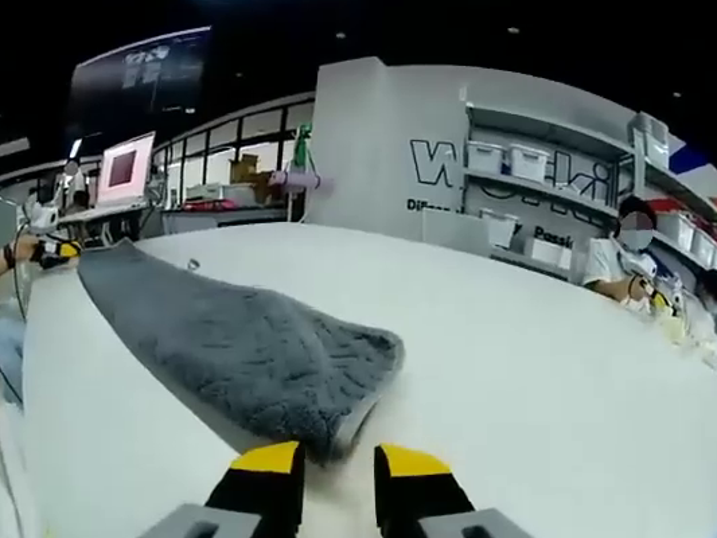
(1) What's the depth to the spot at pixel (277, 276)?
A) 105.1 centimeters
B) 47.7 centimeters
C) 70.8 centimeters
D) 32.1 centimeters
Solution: B)
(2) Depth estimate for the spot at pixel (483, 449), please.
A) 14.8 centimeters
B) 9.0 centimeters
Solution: A)
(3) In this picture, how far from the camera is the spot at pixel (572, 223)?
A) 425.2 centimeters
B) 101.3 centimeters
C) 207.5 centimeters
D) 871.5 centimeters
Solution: C)
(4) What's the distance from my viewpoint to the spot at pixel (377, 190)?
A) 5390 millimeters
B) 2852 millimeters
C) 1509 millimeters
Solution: B)
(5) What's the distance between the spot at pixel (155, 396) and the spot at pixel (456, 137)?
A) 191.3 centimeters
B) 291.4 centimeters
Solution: B)
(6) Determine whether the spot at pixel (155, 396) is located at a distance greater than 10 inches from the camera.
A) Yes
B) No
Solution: B)
